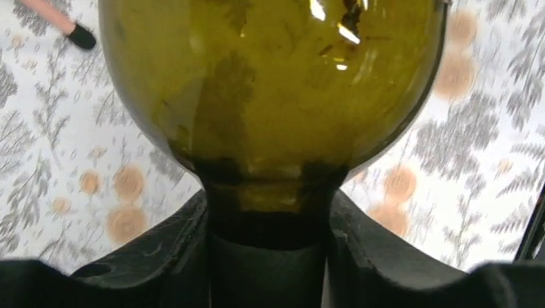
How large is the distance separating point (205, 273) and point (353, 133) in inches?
1.81

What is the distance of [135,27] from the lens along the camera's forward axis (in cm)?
7.9

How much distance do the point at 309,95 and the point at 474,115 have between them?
1.122 ft

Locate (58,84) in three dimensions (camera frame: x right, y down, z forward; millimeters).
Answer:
(-206, -67, 414)

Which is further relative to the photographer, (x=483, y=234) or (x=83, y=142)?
(x=83, y=142)

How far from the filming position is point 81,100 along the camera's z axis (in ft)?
1.35

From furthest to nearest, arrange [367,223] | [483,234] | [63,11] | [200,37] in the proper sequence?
[63,11] > [483,234] > [367,223] > [200,37]

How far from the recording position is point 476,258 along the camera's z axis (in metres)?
0.38

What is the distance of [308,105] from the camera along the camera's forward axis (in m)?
0.08

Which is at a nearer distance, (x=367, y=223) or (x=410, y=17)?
(x=410, y=17)

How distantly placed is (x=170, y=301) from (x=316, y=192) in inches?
1.64

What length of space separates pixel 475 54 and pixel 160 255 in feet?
1.21

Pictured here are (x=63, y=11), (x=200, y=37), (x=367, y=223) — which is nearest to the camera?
(x=200, y=37)

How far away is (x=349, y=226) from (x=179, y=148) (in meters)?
0.04

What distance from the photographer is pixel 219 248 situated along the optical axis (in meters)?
0.10

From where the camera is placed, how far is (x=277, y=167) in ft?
0.28

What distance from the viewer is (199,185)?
402 mm

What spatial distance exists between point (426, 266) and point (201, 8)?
59mm

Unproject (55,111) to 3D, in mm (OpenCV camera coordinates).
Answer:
(-209, -41, 416)

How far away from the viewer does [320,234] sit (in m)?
0.10

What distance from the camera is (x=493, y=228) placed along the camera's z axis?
1.229 ft

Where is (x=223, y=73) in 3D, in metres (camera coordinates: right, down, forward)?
(-0.009, -0.014, 0.077)

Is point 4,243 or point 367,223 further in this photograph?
point 4,243
